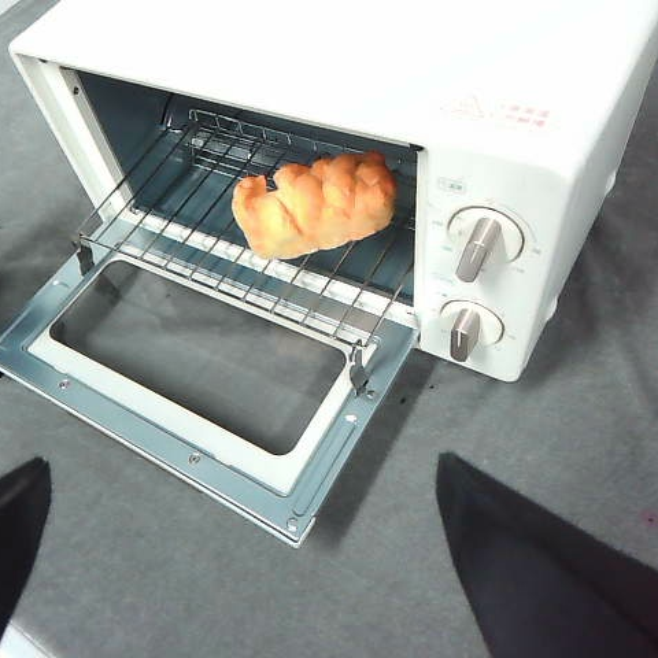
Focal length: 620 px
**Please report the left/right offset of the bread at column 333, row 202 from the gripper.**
Right 5.9 centimeters

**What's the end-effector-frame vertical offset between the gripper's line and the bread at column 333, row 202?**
Up 0.2 centimeters

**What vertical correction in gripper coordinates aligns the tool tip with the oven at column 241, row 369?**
Down 13.2 centimeters

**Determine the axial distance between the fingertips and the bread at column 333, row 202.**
30.1 centimeters

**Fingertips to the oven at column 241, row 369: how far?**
35.6 centimeters

